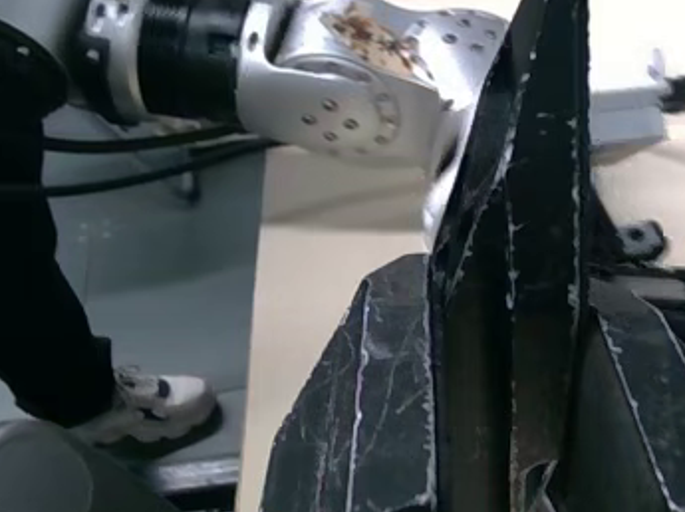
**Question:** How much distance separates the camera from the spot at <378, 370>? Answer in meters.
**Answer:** roughly 0.069 m

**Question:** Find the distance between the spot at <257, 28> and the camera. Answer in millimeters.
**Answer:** roughly 287 mm

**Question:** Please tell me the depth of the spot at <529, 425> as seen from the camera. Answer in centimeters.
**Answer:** roughly 7.9 cm

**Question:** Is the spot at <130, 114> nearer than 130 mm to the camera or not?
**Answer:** no

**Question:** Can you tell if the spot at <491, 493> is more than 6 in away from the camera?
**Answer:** no

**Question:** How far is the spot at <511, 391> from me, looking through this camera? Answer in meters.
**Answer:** roughly 0.078 m

